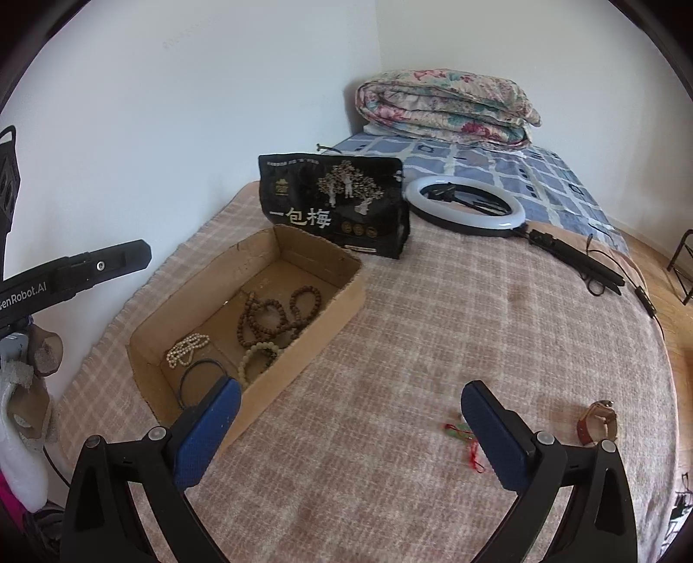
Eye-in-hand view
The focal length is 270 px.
### Estimate how far the spot at pixel [223, 412] lies from the spot at pixel [176, 168] in the physical scene. (in centimeters) Tell me briefly.
Roughly 53.1 cm in a straight line.

### For my depth test, please say which of the spot at pixel [276, 230] and the spot at pixel [294, 487] is the farther object. Tell me briefly.
The spot at pixel [276, 230], it's more distant.

### Could you work out the distance between the spot at pixel [220, 338] and the spot at pixel [294, 487], in centimeters? Tell me briefly.
It's about 19.5 cm.

